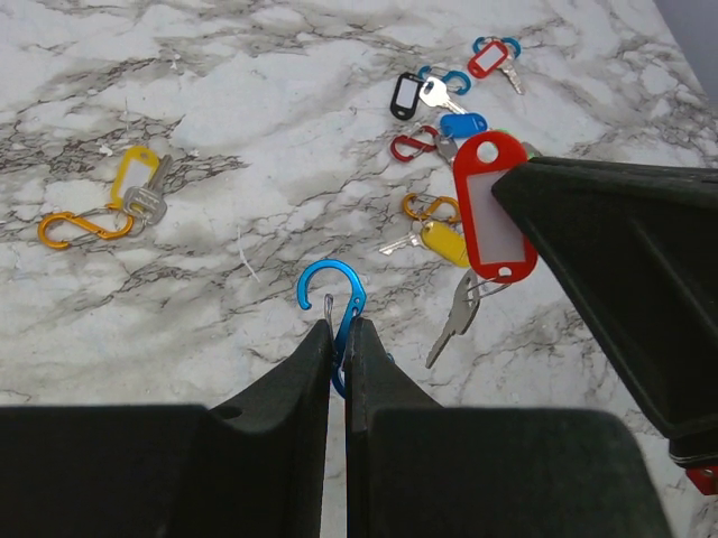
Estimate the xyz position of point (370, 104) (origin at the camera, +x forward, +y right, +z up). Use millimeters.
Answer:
(367, 6, 143)

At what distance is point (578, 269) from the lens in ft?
0.398

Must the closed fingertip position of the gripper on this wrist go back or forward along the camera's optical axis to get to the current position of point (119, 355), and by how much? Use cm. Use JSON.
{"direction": "forward", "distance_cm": 10.5}

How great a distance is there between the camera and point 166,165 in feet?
0.974

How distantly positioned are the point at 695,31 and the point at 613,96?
20.9 cm

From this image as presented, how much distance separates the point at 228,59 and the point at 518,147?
0.964ft

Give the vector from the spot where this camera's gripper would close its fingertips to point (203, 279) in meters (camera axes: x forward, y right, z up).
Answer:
(0.133, -0.095, 0.015)

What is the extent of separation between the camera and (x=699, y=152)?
18.95 inches

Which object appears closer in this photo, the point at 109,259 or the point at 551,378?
the point at 109,259

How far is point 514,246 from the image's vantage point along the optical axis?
13.6 centimetres

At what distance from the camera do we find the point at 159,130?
12.03 inches

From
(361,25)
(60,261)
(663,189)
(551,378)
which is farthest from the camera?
(361,25)

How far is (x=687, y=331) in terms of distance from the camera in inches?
4.31

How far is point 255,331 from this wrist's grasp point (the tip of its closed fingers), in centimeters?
14.7

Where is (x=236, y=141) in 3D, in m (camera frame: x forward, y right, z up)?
(0.320, -0.093, 0.097)

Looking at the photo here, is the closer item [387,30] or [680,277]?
[680,277]

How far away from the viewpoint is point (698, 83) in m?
0.524

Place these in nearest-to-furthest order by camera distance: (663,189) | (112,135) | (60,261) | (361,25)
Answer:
1. (663,189)
2. (60,261)
3. (112,135)
4. (361,25)

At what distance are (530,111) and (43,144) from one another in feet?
1.314

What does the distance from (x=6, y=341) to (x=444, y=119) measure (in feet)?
1.128

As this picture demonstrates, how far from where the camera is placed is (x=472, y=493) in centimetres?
3.0

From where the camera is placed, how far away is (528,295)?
353 millimetres

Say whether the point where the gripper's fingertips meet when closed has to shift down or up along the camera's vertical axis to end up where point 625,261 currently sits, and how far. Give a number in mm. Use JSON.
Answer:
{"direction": "up", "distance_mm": 22}

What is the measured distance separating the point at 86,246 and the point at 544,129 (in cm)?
39.5

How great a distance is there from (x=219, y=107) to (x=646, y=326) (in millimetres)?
310

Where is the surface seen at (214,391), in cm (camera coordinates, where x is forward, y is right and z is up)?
(26.3, -8.9, -7.0)
